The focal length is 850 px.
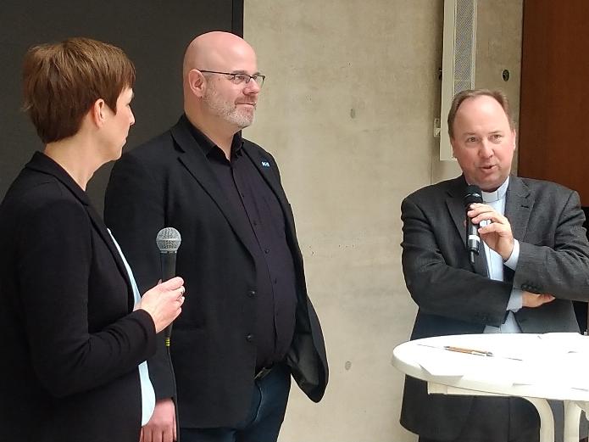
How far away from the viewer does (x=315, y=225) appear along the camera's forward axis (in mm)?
4488

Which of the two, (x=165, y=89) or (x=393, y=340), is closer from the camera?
(x=165, y=89)

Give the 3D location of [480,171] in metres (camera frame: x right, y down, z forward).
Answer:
(0.62, -0.16, 2.84)

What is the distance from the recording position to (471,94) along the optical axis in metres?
2.94

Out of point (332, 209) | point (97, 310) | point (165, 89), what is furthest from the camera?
point (332, 209)

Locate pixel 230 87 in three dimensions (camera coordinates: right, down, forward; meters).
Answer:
(-0.20, -0.41, 2.60)

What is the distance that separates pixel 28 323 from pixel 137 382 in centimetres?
29

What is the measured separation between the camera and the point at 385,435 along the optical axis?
4895 millimetres

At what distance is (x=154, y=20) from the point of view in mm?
3639

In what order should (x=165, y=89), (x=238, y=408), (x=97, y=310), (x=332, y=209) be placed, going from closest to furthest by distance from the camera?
(x=97, y=310) < (x=238, y=408) < (x=165, y=89) < (x=332, y=209)

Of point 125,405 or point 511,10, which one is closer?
point 125,405

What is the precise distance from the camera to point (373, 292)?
4.77m

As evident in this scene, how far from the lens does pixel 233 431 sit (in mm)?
2502

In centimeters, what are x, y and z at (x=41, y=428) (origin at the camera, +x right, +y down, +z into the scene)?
(-49, 41, 167)

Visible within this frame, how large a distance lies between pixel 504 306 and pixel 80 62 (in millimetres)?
1510

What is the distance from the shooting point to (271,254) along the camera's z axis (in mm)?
2572

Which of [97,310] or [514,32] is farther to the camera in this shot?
[514,32]

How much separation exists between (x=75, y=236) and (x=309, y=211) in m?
2.85

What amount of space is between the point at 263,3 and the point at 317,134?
28.4 inches

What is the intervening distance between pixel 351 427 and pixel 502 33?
2.56m

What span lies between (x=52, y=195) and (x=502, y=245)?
1503 mm

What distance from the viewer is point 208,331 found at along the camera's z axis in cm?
240

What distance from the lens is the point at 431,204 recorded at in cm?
289
